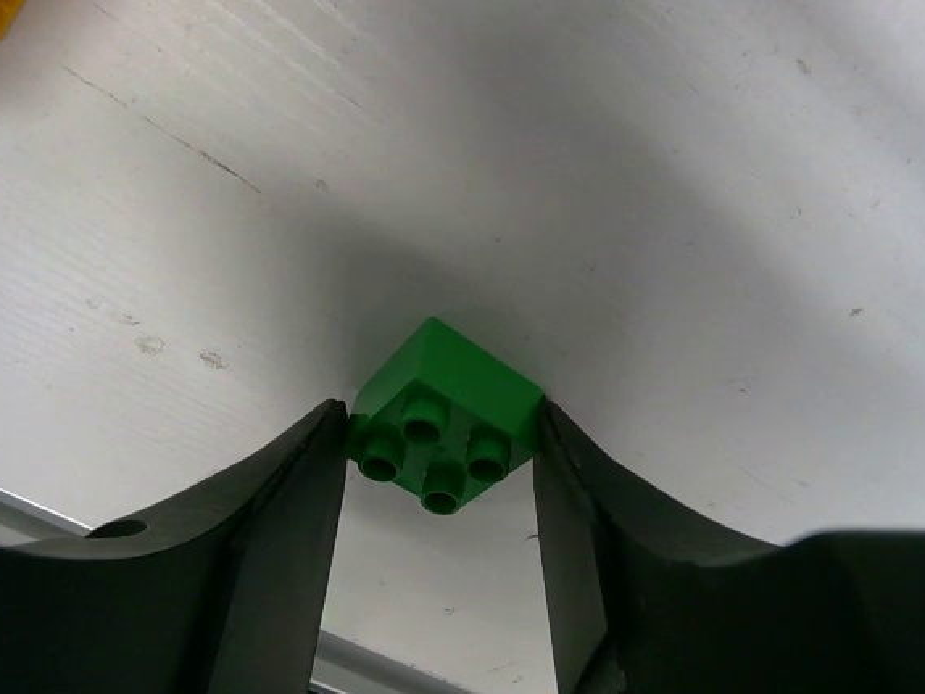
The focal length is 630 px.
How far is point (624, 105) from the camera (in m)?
0.101
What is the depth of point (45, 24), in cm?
10.3
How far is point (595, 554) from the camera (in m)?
0.076
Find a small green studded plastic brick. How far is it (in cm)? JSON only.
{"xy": [443, 419], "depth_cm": 12.4}
